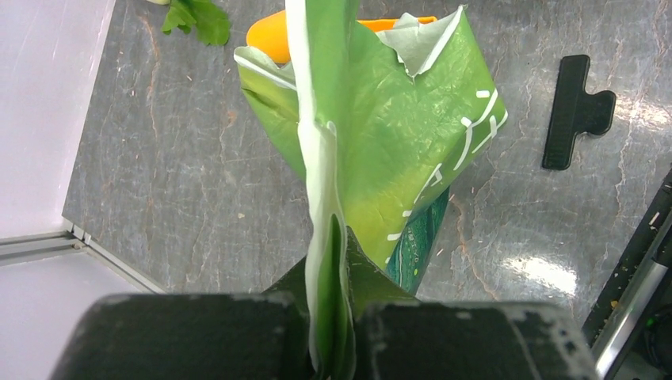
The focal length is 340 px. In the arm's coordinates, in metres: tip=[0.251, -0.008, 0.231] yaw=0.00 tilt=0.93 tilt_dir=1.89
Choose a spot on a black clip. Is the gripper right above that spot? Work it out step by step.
Black clip: pixel (582, 114)
Going straight down, the gripper lands at: (423, 206)
Error right in the picture ≈ 0.136 m
Error up in the picture ≈ 0.082 m
Picture right, in the arm's axes = (cos(yaw), sin(yaw)) = (cos(0.00), sin(0.00)) = (1.000, 0.000)
Picture up, in the arm's axes = (-sin(yaw), cos(yaw)) = (0.000, 1.000)
Move = error right × picture right + error up × picture up = 0.136 × (1.000, 0.000) + 0.082 × (0.000, 1.000) = (0.136, 0.082) m
Goal = tip + move = (0.251, -0.008) + (0.136, 0.082) = (0.387, 0.074) m
Distance to move = √(0.136² + 0.082²) = 0.159 m
Lined up (within 0.02 m)? 0.159 ≥ 0.02, so no
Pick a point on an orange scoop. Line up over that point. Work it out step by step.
Orange scoop: pixel (267, 33)
Going straight down, the gripper lands at: (423, 206)
Error right in the picture ≈ -0.167 m
Error up in the picture ≈ 0.195 m
Picture right, in the arm's axes = (cos(yaw), sin(yaw)) = (cos(0.00), sin(0.00)) = (1.000, 0.000)
Picture up, in the arm's axes = (-sin(yaw), cos(yaw)) = (0.000, 1.000)
Move = error right × picture right + error up × picture up = -0.167 × (1.000, 0.000) + 0.195 × (0.000, 1.000) = (-0.167, 0.195) m
Goal = tip + move = (0.251, -0.008) + (-0.167, 0.195) = (0.084, 0.187) m
Distance to move = √((-0.167)² + 0.195²) = 0.257 m
Already lined up (within 0.02 m)? 0.257 ≥ 0.02, so no
